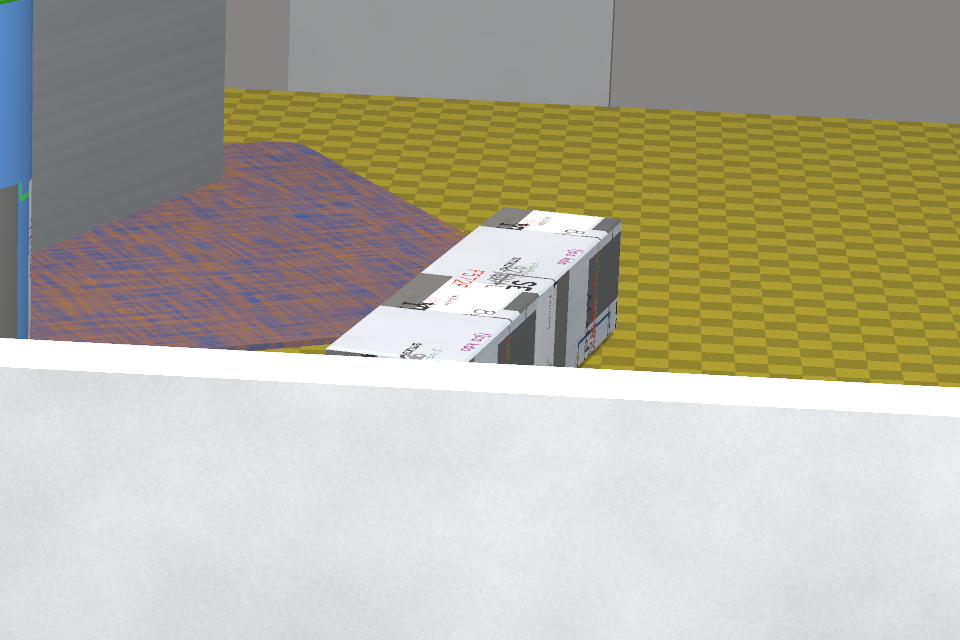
Pixel (538, 35) sits 3.72 m from the camera.
In this image, the depth of pixel (669, 196) is roughly 1.39 m.
With pixel (545, 318) set to zero depth, pixel (182, 58) sits at 0.24 m.
How much farther pixel (85, 38) is than pixel (776, 582) from the camera: 0.58 m.
